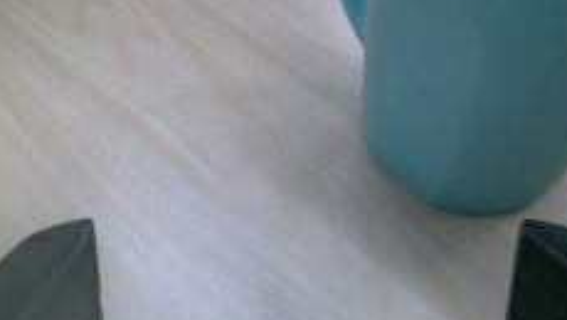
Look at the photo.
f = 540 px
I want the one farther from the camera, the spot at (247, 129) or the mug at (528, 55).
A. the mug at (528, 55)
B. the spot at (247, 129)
B.
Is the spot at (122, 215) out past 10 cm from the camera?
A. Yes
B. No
A.
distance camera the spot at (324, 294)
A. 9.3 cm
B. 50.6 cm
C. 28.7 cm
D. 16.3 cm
D.
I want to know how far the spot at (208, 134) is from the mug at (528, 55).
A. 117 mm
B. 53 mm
A.
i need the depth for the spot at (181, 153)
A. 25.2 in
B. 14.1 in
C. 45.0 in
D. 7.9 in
D.
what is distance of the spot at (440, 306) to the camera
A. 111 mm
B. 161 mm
B.
